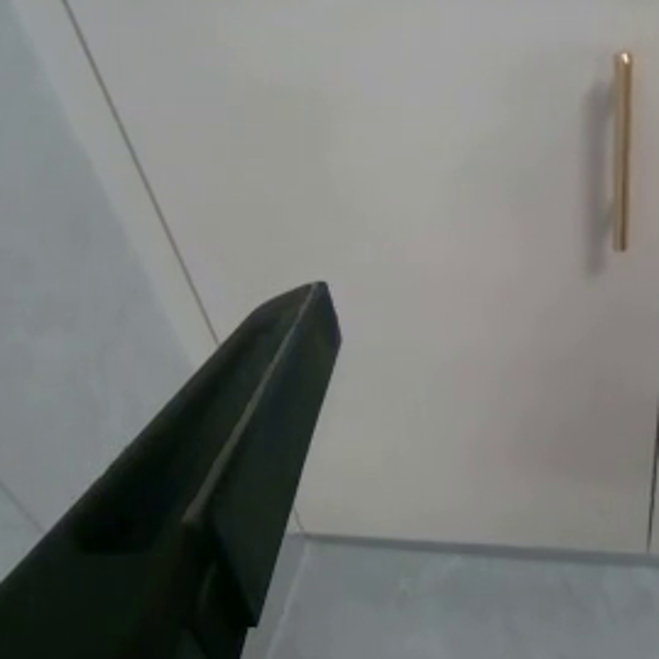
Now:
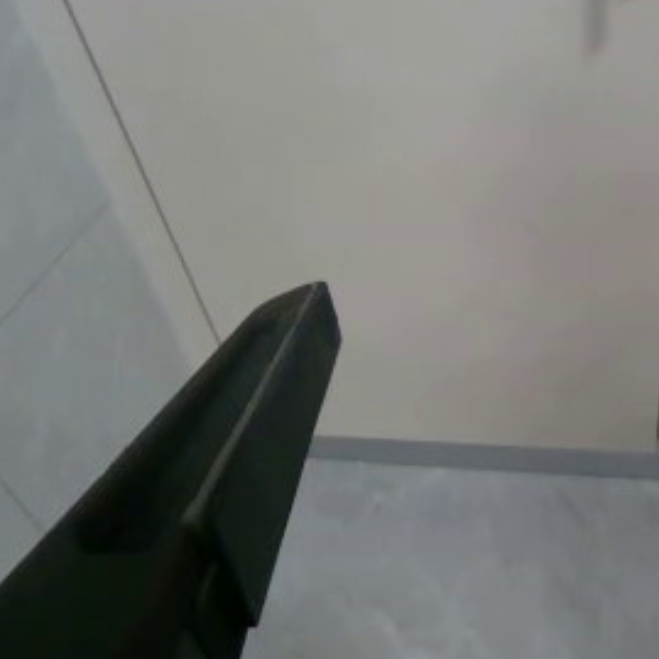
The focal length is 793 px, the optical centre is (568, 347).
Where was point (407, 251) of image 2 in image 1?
[435, 406]
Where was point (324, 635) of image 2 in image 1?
out of view
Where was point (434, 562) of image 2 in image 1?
[454, 644]
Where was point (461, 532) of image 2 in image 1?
[477, 617]
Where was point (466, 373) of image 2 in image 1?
[483, 493]
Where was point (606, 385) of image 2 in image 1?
[603, 504]
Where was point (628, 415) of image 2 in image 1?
[622, 525]
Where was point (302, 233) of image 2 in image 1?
[346, 392]
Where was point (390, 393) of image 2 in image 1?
[417, 507]
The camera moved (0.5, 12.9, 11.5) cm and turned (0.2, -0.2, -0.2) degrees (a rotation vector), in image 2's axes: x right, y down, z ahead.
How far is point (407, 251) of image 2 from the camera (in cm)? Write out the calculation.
Same point in image 1: (435, 406)
Lens distortion: small
Without the rotation = (435, 406) rotated by (-0.2, 0.2, 0.2) degrees = (438, 408)
Disparity in y = 408 - 251 = 157 px
Pixels from centre = 408 - 347 = 61 px
Depth = (focal length · move down - pixels from centre · move ahead) / disparity = (793 · 12.9 - 61 · 11.5) / 157 = (10229.7 - 701.5) / 157 = 9528.2 / 157 = 60.7 cm
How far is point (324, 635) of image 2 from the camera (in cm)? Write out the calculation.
Same point in image 1: out of view, so can't triangulate
Depth ≈ 74.3 cm
